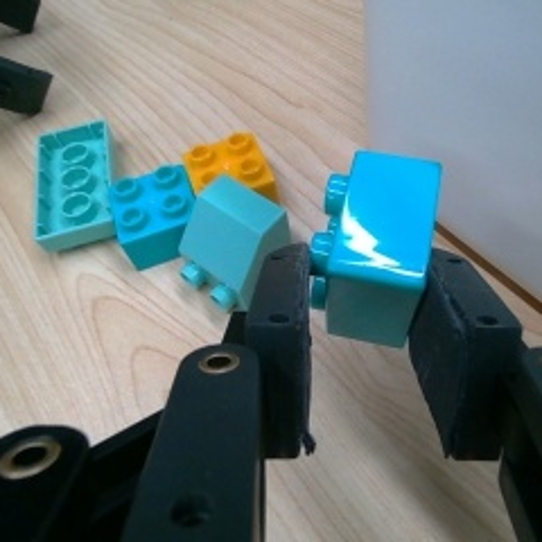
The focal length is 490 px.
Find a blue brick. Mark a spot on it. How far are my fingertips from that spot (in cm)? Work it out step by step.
Where the fingertips would meet: pixel (360, 299), depth ≈ 11.2 cm
Blue brick: pixel (154, 215), depth ≈ 18.7 cm
Ahead = object depth − fingertip depth = 18.7 − 11.2 = 7.5 cm
Right of the fingertips ≈ -7.3 cm
Down from the fingertips ≈ -2.8 cm
Distance = √(ahead² + right² + down²) = √(7.5² + (-7.3)² + (-2.8)²) = 10.8 cm
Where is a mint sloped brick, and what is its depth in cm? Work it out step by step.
Location: (231, 235)
Opposite edges: (207, 273), (261, 195)
Span in pixels = √((261 − 207)² + (273 − 195)²) = 95 px
Actual span ≈ 3.4 cm
Depth = focal length × actual span / span in pixels = 490 × 3.4 / 95 = 17.5 cm
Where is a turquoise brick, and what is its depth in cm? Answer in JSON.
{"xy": [378, 249], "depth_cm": 9.5}
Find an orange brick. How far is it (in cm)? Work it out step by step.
Location: (233, 161)
Opposite edges: (186, 165), (269, 165)
Span in pixels = 269 − 186 = 83 px
Actual span ≈ 3.4 cm
Depth = focal length × actual span / span in pixels = 490 × 3.4 / 83 = 20.1 cm
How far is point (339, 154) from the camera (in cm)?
22.4
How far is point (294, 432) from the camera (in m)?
0.08
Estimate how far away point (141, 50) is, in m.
0.28
